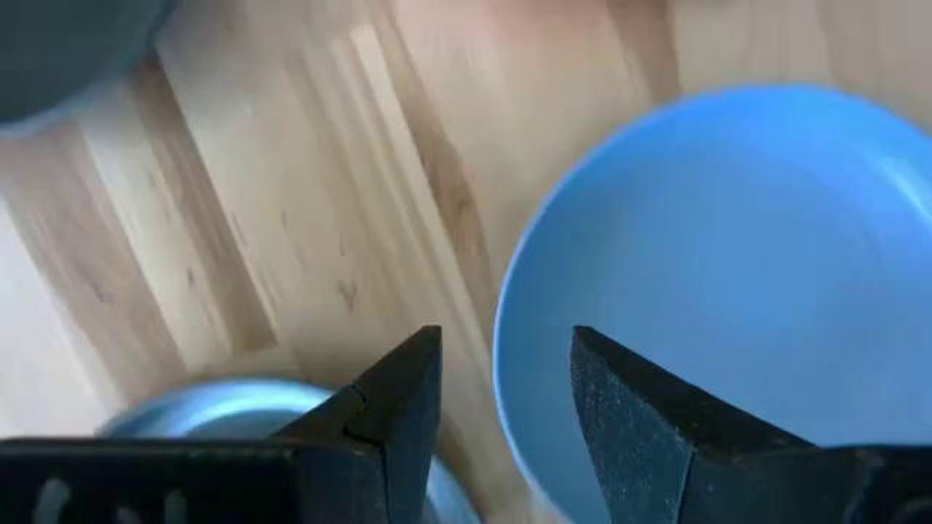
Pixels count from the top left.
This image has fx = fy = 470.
Which side of the image would the light blue plate located at (x=725, y=242) move toward on its way to the dark grey plate located at (x=73, y=41), the left or the right?
Left
Picture-wise, does getting the light blue plate located at (x=725, y=242) to the dark grey plate located at (x=73, y=41) require moving it down or up?
Up
